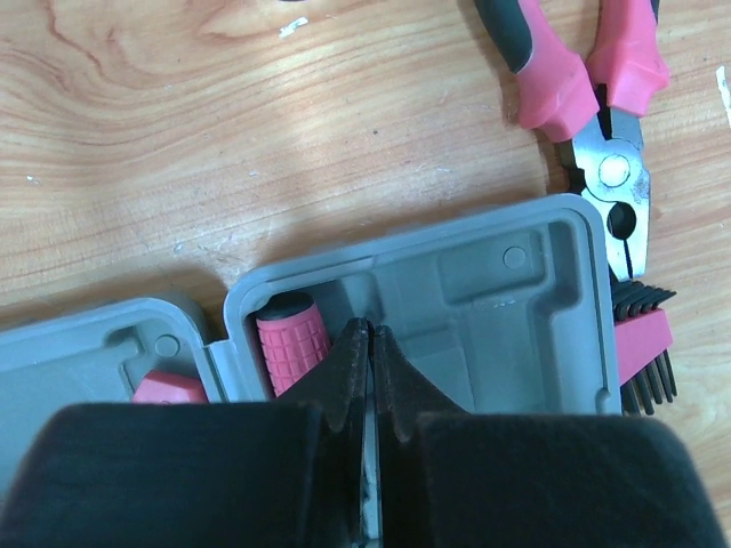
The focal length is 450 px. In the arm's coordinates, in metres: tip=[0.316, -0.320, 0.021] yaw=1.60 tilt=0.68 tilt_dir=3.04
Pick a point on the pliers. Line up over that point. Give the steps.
Pliers: at (589, 105)
Spot straight below the gripper: (366, 320)
Offset right in the picture ~ 0.065 m
Offset up in the picture ~ 0.074 m
Picture right, in the arm's axes = (cos(yaw), sin(yaw)) = (cos(1.60), sin(1.60)) = (-0.029, 1.000)
Picture up, in the arm's axes = (-sin(yaw), cos(yaw)) = (-1.000, -0.029)
Move = offset right * picture right + offset up * picture up = 0.065 * (-0.029, 1.000) + 0.074 * (-1.000, -0.029) = (-0.076, 0.063) m
New position = tip + move = (0.316, -0.320) + (-0.076, 0.063) = (0.240, -0.257) m
Distance to move = sqrt((-0.076)**2 + 0.063**2) = 0.099 m
Lined up already (within 0.02 m)? 0.099 >= 0.02, so no
